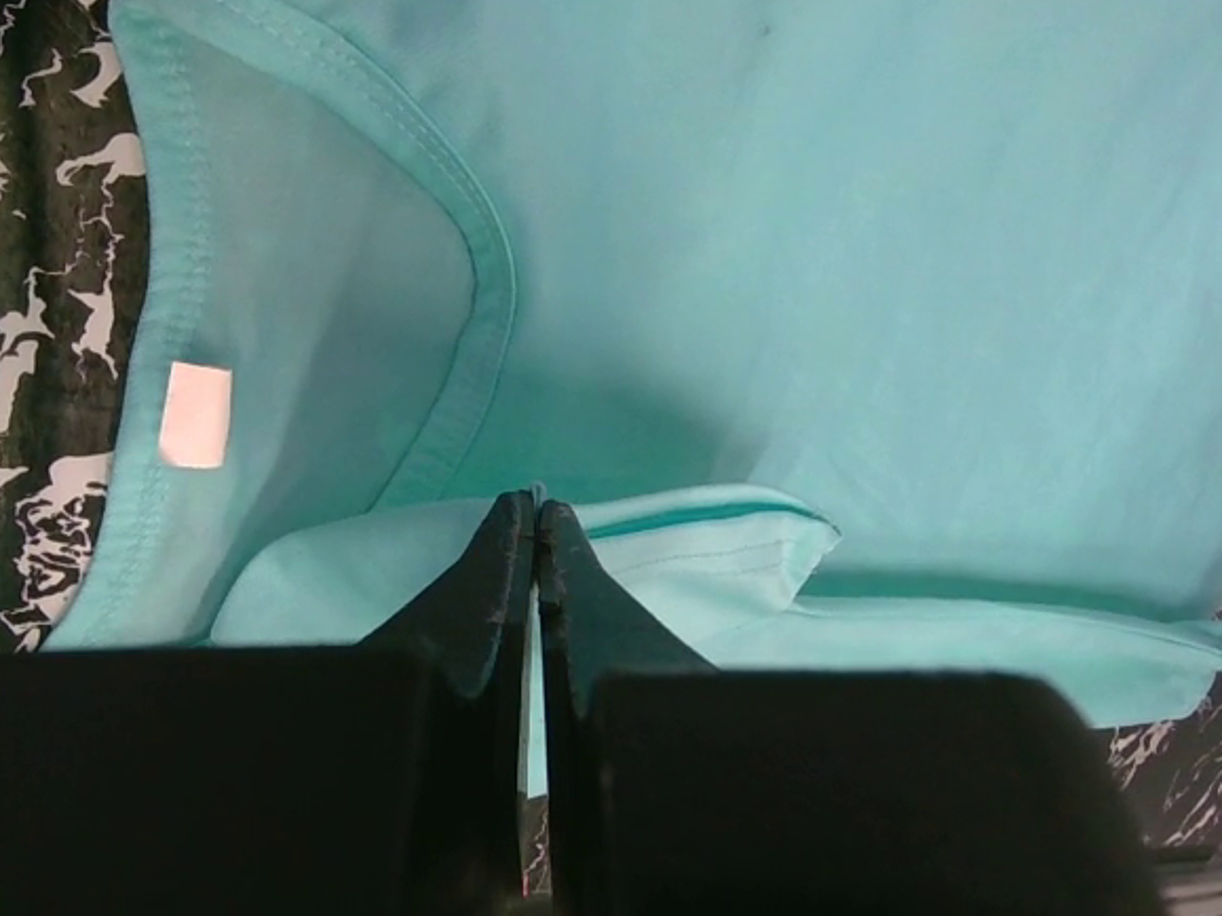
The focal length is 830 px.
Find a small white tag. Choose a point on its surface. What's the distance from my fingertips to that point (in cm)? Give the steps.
Where the fingertips would meet: pixel (539, 524), depth ≈ 14.9 cm
Small white tag: pixel (197, 410), depth ≈ 20.7 cm
Ahead = object depth − fingertip depth = 20.7 − 14.9 = 5.8 cm
Right of the fingertips ≈ -8.7 cm
Down from the fingertips ≈ -2.1 cm
Straight-line distance = √(ahead² + right² + down²) = √(5.8² + (-8.7)² + (-2.1)²) = 10.7 cm
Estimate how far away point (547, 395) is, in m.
0.246
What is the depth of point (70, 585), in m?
0.212
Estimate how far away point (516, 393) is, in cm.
24.0
